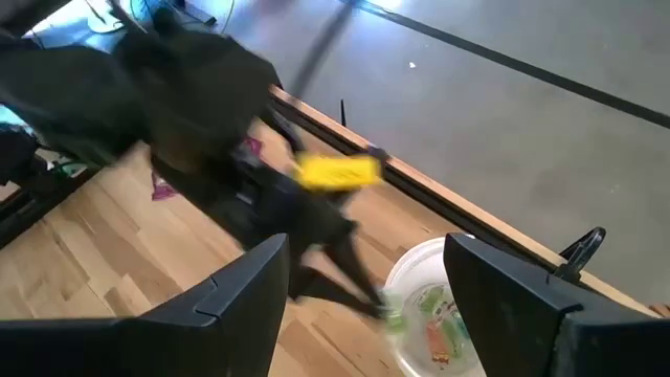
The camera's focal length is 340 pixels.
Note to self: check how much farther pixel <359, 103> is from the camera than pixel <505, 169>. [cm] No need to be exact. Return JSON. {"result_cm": 32}
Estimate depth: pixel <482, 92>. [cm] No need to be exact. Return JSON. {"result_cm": 171}
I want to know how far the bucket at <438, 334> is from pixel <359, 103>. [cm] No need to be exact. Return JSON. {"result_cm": 153}
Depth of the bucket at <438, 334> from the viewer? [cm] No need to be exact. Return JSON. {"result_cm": 41}
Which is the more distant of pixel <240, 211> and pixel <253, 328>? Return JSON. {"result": "pixel <240, 211>"}
